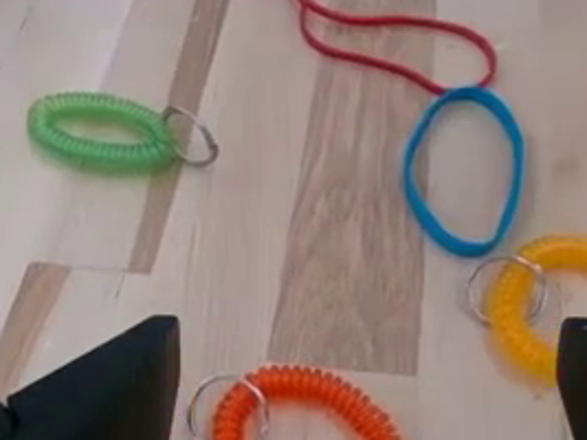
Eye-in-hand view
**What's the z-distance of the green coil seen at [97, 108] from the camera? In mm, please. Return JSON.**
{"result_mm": 275}

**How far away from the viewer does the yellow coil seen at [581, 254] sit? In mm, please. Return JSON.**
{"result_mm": 230}

